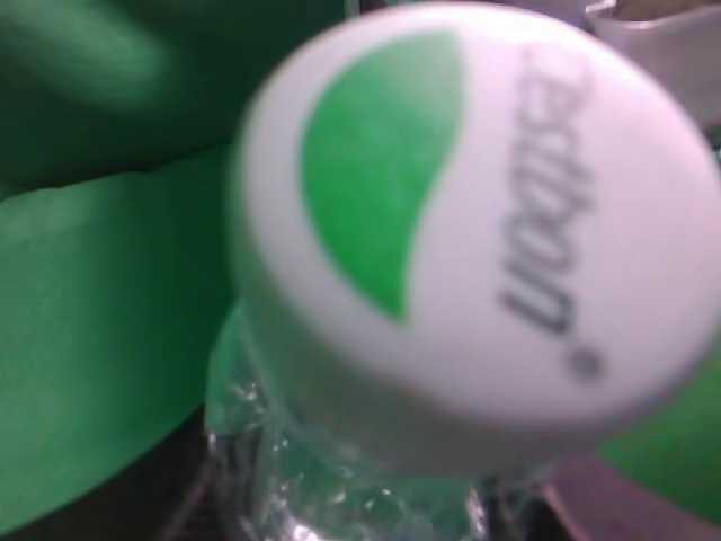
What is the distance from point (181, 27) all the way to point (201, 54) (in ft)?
0.106

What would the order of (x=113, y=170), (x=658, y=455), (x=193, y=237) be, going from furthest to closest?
(x=113, y=170)
(x=193, y=237)
(x=658, y=455)

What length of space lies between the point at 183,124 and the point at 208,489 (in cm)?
59.5

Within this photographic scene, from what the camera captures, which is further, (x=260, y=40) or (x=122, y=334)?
(x=260, y=40)

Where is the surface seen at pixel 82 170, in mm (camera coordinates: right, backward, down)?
(-303, -610, -89)

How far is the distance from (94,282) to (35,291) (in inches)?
2.08

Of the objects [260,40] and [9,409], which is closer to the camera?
[9,409]

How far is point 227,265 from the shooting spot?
525 mm

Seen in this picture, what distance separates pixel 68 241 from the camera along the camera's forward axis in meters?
0.557

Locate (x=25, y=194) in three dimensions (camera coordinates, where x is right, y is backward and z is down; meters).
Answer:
(-0.362, -0.604, -0.062)

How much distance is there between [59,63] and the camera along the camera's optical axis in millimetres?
522

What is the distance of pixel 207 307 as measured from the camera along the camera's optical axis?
0.496 meters

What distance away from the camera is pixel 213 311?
1.618 ft

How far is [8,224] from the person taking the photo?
1.891 feet

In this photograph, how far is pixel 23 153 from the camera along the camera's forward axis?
573 mm

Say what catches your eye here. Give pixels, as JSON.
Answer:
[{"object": "water bottle", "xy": [371, 495]}, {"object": "white cap", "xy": [473, 225]}]

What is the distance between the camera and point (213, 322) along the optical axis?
485mm

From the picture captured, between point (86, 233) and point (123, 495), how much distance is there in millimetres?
555
